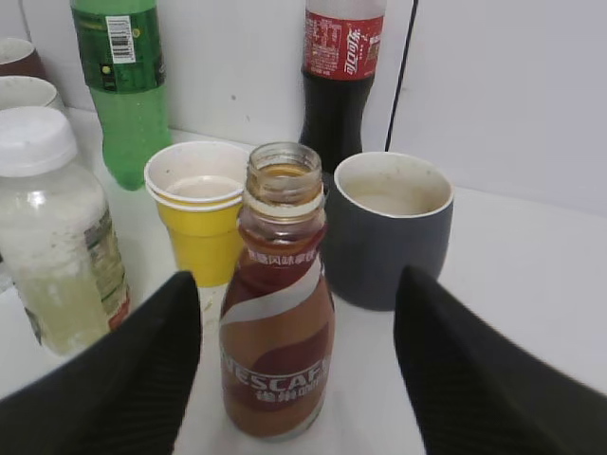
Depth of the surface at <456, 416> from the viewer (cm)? 8.3 cm.
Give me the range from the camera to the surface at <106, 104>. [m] 0.354 m.
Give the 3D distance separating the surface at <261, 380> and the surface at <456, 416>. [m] 0.139 m.
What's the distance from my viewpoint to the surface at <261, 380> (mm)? 208 mm.
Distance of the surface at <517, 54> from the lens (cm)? 36.7 cm.
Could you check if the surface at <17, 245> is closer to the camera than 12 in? Yes.
